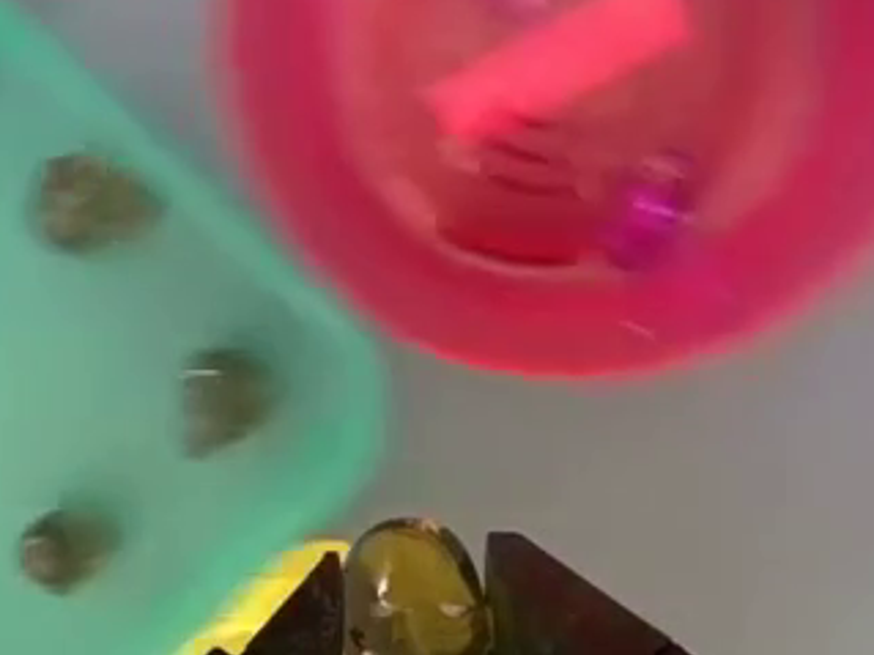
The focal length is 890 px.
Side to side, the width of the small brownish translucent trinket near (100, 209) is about 2.7 cm.
